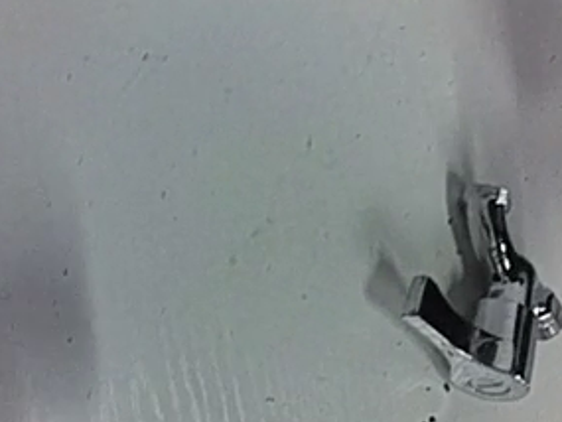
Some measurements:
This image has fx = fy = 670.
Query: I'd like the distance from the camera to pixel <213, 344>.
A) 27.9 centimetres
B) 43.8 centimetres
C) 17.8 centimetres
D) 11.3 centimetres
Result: C) 17.8 centimetres
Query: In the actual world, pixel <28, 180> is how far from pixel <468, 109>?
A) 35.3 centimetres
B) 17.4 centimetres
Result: B) 17.4 centimetres
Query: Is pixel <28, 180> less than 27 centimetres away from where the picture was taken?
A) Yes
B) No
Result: A) Yes
